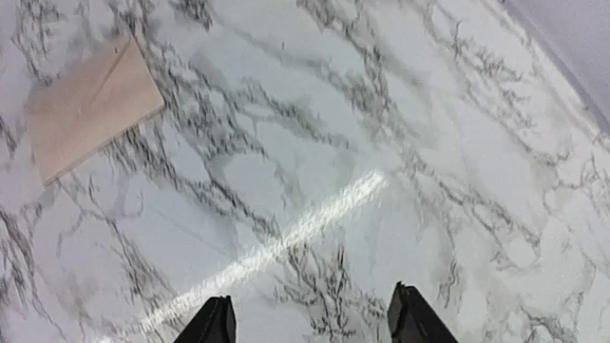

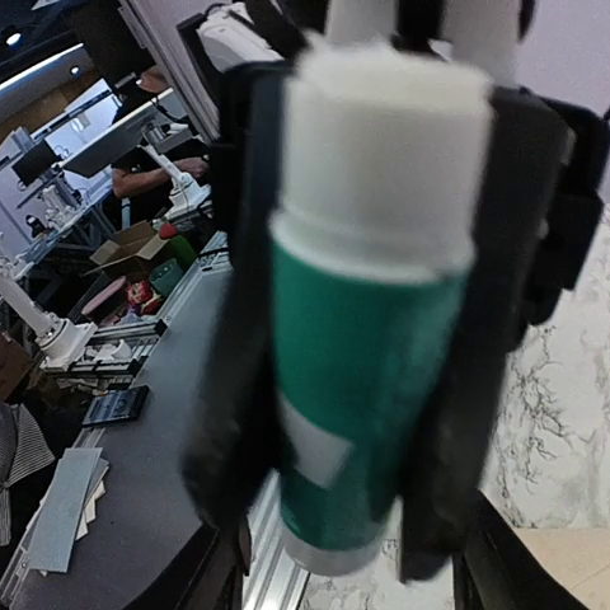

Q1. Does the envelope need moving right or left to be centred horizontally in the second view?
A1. left

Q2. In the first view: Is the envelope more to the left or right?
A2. left

